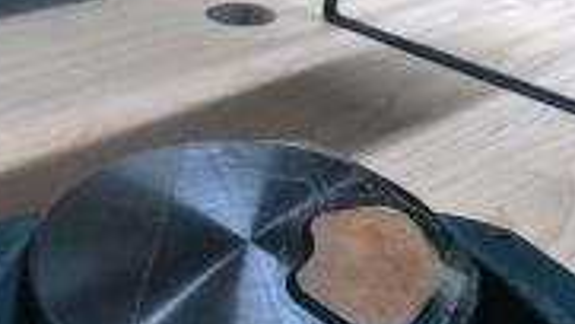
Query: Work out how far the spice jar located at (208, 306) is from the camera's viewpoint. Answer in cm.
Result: ~7.6 cm
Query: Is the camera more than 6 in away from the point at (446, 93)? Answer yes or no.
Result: Yes
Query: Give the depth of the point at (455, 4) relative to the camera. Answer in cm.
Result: ~49.5 cm
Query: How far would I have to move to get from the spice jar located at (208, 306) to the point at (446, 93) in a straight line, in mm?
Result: ~300 mm
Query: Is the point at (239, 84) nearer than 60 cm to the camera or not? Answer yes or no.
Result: Yes
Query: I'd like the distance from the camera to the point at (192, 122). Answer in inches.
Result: ~11.9 in
